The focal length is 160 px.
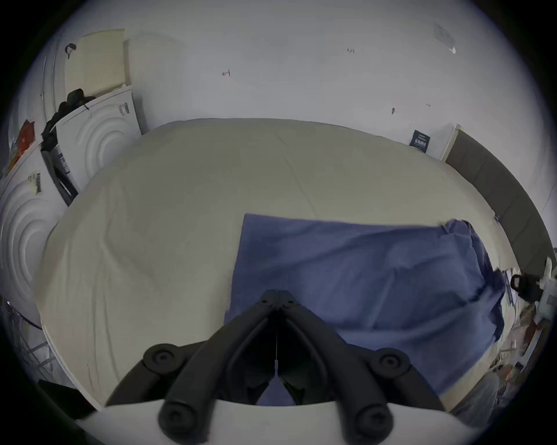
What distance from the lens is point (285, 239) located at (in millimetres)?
234

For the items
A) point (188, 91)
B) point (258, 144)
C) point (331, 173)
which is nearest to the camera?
point (331, 173)

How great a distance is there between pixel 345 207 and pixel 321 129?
1.831ft

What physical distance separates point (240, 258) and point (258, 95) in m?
0.90

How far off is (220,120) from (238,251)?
80.6cm

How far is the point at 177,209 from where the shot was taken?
0.27 m

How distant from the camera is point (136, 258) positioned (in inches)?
7.77

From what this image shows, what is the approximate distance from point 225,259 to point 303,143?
0.45 metres

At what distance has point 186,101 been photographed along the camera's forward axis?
0.70m

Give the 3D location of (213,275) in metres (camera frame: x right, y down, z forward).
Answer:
(-0.085, 0.069, 0.199)

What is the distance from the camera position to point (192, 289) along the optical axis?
18.3 centimetres

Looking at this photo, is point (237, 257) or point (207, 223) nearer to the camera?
point (237, 257)

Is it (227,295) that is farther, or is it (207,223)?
(207,223)

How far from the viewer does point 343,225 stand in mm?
256

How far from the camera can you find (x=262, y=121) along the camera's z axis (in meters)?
0.72

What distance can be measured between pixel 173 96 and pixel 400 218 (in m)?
1.24

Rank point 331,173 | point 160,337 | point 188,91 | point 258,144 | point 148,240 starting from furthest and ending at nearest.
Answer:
point 188,91 > point 258,144 > point 331,173 > point 148,240 > point 160,337

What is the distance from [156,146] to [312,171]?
2.033 feet

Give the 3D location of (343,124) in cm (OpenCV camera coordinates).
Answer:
(37.8, -58.0, 80.7)

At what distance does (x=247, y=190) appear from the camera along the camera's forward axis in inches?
12.31

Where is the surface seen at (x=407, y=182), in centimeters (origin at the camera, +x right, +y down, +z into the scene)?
(40.5, -13.0, 40.4)

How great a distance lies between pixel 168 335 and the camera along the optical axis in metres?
0.14

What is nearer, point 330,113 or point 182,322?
point 182,322
